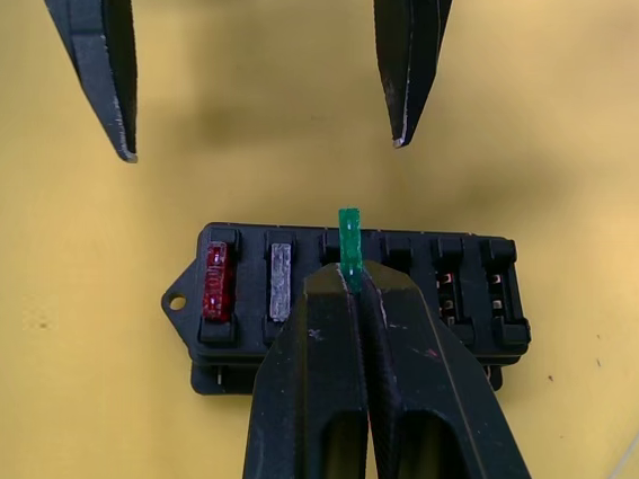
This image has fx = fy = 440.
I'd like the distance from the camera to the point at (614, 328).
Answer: 15cm
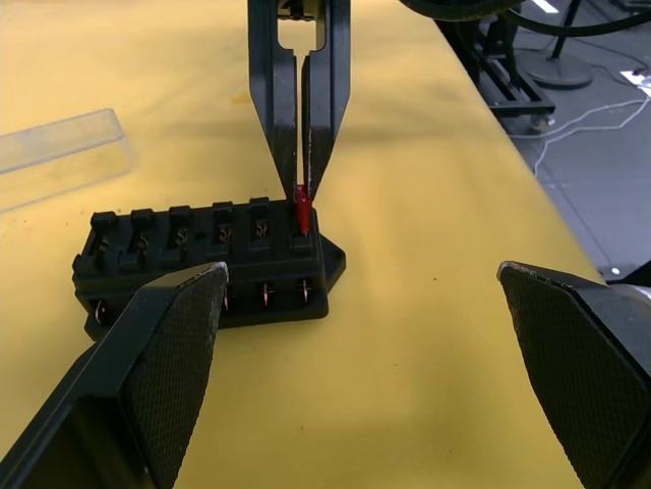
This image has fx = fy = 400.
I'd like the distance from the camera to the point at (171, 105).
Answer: 25cm
